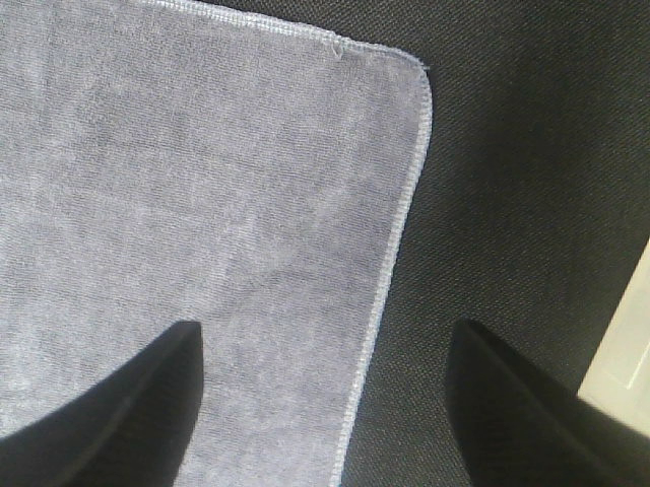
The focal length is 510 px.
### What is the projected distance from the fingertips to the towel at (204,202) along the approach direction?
5.3 inches

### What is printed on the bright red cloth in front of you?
The cloth is grey and looks plain.

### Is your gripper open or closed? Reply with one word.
Open

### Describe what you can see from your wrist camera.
A plain grey cloth with a pale stitched edge lies on a dark, textured surface, with one rounded corner in view. Part of a cream-coloured object shows at the right edge. My two dark, blurry gripper fingers reach in from the bottom.

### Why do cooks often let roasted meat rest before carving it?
So it keeps more of its juices.

